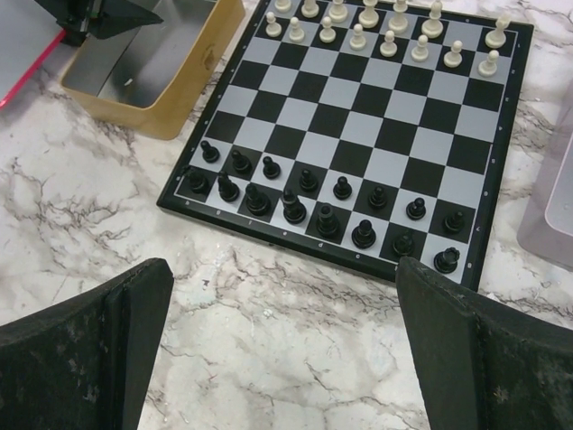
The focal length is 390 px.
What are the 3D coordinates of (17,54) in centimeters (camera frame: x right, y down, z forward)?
(-29.7, -17.7, 43.6)

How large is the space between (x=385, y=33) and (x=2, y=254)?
1.404ft

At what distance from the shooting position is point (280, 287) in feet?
1.092

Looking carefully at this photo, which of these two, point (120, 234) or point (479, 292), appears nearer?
point (479, 292)

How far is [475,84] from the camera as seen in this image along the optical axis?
13.99 inches

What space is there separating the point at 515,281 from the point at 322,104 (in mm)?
227

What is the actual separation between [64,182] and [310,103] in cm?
26.5

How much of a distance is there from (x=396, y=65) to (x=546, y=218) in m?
0.196

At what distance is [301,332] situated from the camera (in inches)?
12.48

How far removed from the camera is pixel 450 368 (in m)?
0.096

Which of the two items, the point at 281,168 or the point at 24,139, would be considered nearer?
the point at 281,168

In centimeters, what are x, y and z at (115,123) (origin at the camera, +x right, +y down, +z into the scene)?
(-17.9, -9.6, 41.5)

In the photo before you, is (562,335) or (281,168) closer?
(562,335)

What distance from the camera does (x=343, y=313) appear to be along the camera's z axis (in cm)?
31.7

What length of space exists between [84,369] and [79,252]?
322 millimetres

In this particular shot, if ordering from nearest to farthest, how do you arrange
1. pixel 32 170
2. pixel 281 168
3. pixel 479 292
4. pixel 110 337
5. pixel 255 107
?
1. pixel 110 337
2. pixel 479 292
3. pixel 281 168
4. pixel 255 107
5. pixel 32 170

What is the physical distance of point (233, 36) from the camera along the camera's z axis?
0.443 metres

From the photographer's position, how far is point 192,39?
0.450 m

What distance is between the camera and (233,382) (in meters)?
0.312

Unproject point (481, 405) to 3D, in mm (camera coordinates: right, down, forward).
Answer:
(41, 40, 81)

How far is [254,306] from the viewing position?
0.331 meters

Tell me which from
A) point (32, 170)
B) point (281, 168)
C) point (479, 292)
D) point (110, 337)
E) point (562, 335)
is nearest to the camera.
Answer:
point (562, 335)

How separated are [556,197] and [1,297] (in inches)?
19.96
